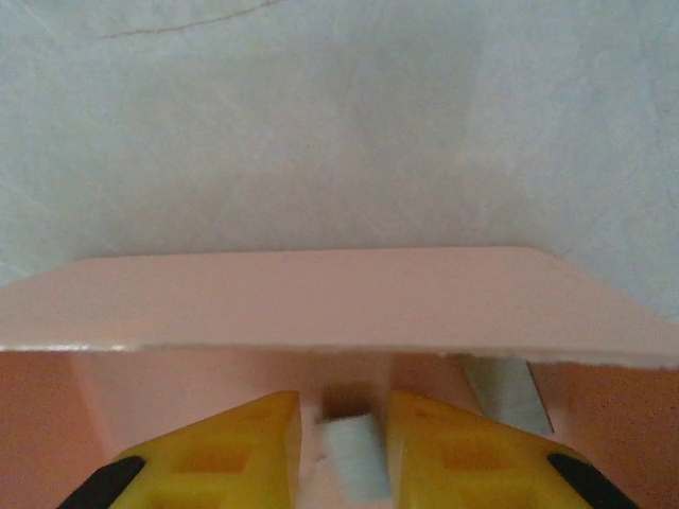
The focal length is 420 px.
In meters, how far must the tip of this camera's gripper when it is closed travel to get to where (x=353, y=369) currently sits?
0.010

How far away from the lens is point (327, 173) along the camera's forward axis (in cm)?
7.9

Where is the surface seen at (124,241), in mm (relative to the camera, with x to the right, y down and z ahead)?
(-45, -3, 89)

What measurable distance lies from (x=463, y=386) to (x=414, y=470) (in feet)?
0.122

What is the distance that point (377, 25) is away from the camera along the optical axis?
0.068 meters

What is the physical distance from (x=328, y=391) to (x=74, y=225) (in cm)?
6.8

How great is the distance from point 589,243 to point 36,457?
0.127m

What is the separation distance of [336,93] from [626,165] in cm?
5.2

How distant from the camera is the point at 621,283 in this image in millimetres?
81

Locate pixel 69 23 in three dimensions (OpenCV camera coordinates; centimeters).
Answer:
(-4.7, -4.1, 7.4)

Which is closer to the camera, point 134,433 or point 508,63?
point 508,63

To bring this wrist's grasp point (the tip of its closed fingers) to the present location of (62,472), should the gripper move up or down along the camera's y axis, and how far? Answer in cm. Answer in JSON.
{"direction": "down", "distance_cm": 1.8}

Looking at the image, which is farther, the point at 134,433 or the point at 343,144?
the point at 134,433

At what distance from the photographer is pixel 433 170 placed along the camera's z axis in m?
0.076

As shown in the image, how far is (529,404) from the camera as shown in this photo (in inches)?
3.59

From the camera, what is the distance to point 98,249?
0.298 ft

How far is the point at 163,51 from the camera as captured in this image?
7.4 cm

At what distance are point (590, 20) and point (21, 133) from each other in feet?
0.344

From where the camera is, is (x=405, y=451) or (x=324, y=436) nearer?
(x=405, y=451)

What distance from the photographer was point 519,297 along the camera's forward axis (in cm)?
5.2

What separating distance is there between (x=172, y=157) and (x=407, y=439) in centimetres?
6.7

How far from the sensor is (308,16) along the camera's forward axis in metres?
0.069

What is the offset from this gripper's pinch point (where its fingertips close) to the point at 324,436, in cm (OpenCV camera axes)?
(-0.4, 0.7, 0.4)

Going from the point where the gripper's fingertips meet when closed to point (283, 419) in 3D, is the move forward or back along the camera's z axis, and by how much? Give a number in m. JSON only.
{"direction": "back", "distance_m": 0.017}

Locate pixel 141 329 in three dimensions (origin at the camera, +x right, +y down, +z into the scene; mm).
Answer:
(-22, 8, 48)
